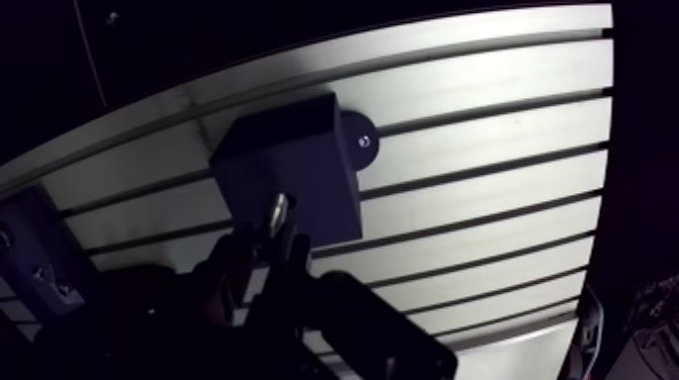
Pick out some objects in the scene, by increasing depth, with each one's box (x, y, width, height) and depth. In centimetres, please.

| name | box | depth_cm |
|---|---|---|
| dark blue box | [210, 94, 152, 153] | 20.9 |
| white slatted panel | [42, 40, 570, 169] | 26.1 |
| white slatted panel | [67, 98, 543, 151] | 28.5 |
| dark blue box | [0, 189, 98, 134] | 34.5 |
| white slatted panel | [304, 272, 281, 81] | 38.2 |

